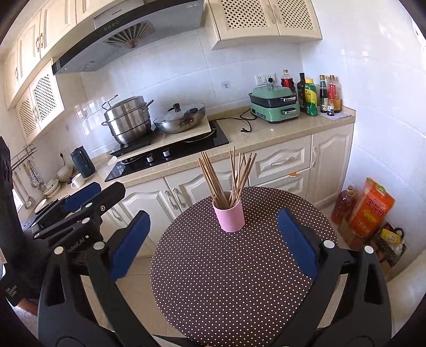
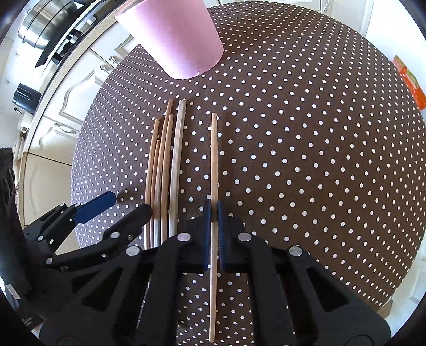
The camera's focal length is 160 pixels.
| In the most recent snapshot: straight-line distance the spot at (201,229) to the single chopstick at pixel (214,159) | 2.5 inches |
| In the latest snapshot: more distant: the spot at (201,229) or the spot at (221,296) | the spot at (221,296) |
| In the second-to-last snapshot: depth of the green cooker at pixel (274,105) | 32.7 inches |
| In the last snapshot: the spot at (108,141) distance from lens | 7.8 inches |
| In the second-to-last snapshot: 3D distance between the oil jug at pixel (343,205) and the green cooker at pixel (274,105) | 34.7 inches |
